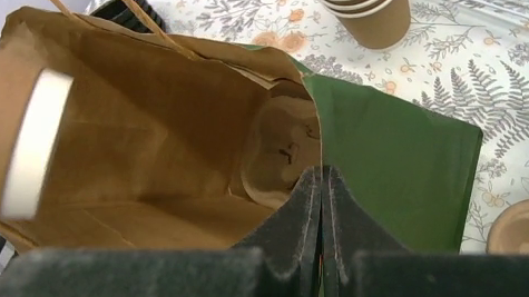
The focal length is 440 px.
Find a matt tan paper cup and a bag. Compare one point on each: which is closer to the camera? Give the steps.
Matt tan paper cup: pixel (18, 97), depth ≈ 16.6 cm
Bag: pixel (188, 136), depth ≈ 37.5 cm
Depths: 16.6 < 37.5
Closer to the camera: matt tan paper cup
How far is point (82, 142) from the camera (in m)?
0.295
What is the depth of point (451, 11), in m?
0.470
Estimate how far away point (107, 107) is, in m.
0.308
